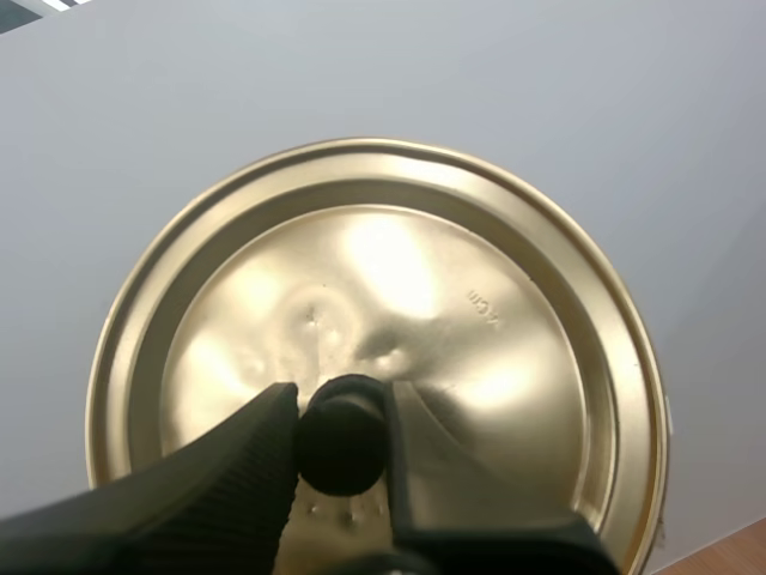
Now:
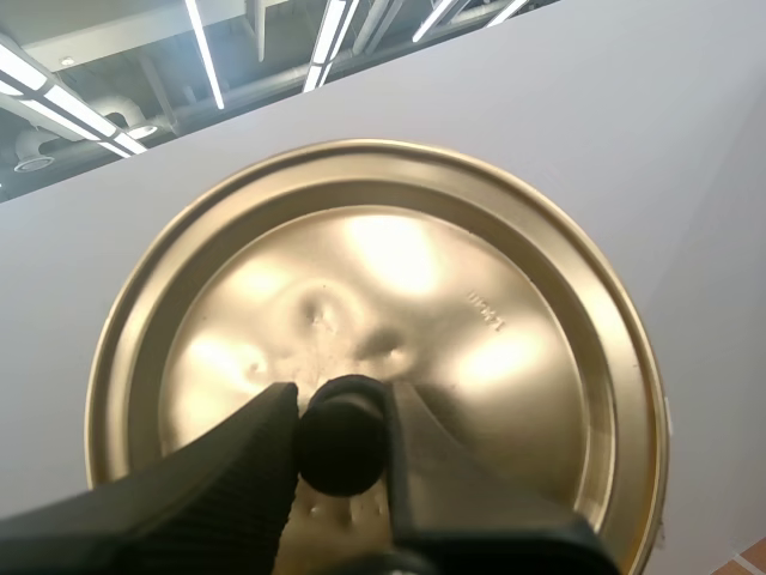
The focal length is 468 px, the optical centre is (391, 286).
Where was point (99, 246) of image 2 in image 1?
[79, 121]
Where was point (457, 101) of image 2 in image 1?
out of view
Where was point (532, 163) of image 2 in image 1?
[629, 20]
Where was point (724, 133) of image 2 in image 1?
out of view
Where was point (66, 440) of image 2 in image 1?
[67, 353]
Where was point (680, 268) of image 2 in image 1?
out of view
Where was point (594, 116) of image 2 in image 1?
out of view
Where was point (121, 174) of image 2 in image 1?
[95, 22]
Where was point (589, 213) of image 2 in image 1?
[696, 92]
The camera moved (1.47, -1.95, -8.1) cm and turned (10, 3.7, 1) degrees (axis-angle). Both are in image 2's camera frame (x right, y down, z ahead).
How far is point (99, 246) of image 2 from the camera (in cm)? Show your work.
Same point in image 1: (79, 121)
Lens distortion: small
Corrected for the turn = (79, 121) rotated by (-10, -3.7, -1) degrees = (47, 209)
Parallax in x = 47 - 99 = -52 px
Pixels from centre = 47 - 391 = -344 px
Depth = (focal length * move right - pixels from centre * move ahead) / parallax = (468 * 1.47 - (-344) * (-8.1)) / (-52) = (687.96 - 2786.4) / (-52) = -2098.44 / (-52) = 40.4 cm
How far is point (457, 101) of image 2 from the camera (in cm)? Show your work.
Same point in image 1: out of view, so can't triangulate
Estimated depth ≈ 48.4 cm
